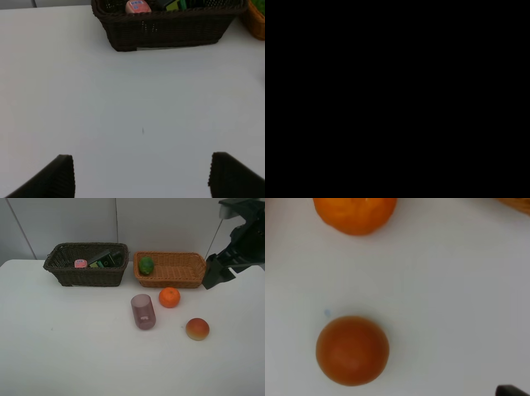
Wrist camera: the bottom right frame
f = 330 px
Query: To pick up the fruit at (x=351, y=350), how wide is it across?
Result: 6.5 cm
